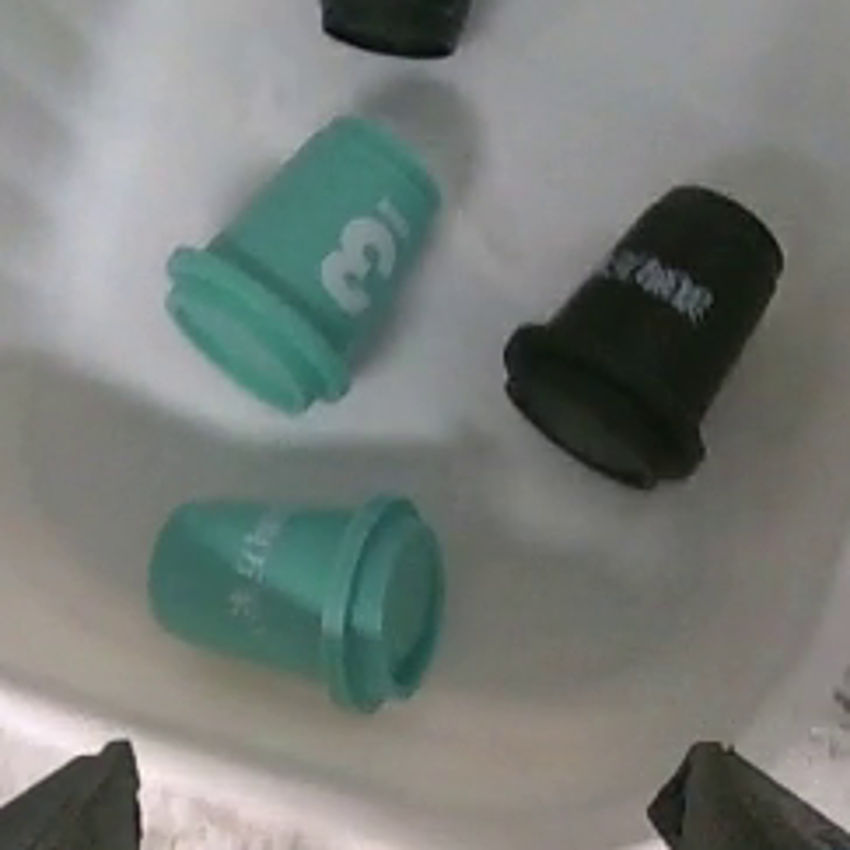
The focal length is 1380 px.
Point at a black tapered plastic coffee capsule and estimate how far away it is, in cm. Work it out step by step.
Position in the image: (617, 379)
Endpoints: (579, 461), (697, 187)
Span in the image = sqrt((697 - 579)**2 + (461 - 187)**2) = 298 px
Physical span ~ 4.7 cm
Depth = focal length * physical span / span in the image = 1380 * 4.7 / 298 = 21.8 cm
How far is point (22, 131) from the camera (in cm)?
24.2
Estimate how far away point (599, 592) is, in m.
0.240
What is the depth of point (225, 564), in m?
0.221
